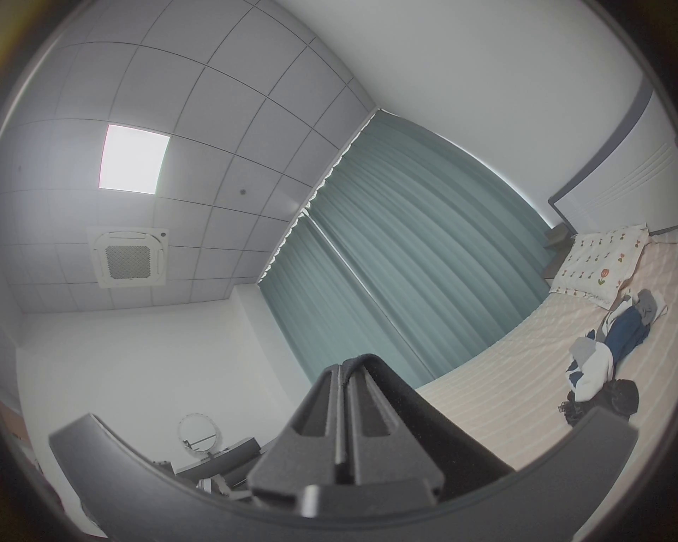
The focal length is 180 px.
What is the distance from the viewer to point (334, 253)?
86.09 inches

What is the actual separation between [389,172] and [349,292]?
4.588ft

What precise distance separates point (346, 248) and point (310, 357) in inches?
63.15

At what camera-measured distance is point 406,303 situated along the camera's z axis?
1.704 m

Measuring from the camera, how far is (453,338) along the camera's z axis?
4.734 feet

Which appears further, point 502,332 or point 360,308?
point 360,308

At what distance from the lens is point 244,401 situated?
192.0 cm

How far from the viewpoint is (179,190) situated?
50.92 inches

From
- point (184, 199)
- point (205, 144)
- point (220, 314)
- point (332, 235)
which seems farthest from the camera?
point (220, 314)

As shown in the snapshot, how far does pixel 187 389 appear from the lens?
1.637m

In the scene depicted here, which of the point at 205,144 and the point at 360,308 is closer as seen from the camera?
the point at 205,144

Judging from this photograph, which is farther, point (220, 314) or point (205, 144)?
point (220, 314)

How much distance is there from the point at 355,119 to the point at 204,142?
164.7cm

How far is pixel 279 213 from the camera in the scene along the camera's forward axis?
232.8 cm

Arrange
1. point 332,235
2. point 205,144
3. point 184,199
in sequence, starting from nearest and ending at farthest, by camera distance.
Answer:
point 205,144
point 184,199
point 332,235

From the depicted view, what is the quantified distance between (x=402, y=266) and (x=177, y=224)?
2379 millimetres

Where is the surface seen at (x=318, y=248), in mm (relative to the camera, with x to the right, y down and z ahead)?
(-259, -286, 2335)

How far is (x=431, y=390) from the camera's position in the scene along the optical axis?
111.5 cm

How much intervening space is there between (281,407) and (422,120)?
377.5 centimetres

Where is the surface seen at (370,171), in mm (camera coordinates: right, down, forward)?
(358, -1126, 1893)

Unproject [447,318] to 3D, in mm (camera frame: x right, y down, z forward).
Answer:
(990, 424, 1479)

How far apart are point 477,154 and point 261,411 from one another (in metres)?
3.688

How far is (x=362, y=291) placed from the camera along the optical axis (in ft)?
6.473
